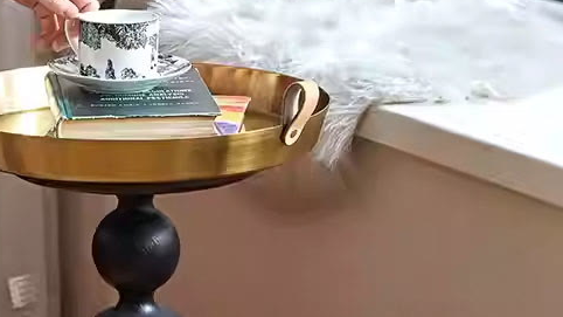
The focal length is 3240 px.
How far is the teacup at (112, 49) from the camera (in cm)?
325.2
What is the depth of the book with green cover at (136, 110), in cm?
316.7
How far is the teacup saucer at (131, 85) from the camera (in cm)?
326.5
